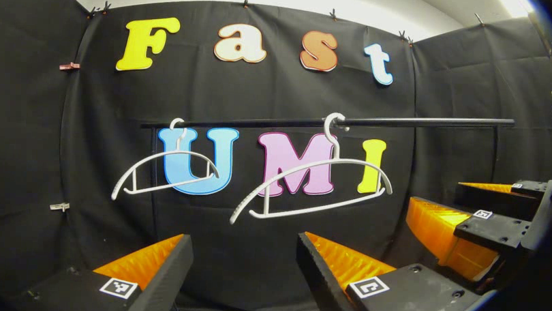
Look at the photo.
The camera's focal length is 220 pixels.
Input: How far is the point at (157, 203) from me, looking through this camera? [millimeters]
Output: 790
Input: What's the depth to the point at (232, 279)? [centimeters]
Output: 88.4
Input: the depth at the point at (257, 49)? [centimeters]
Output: 87.6
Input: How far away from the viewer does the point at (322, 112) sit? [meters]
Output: 0.970
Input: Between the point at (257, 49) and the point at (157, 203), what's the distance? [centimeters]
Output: 89.0
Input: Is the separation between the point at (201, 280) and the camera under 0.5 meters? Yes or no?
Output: No.
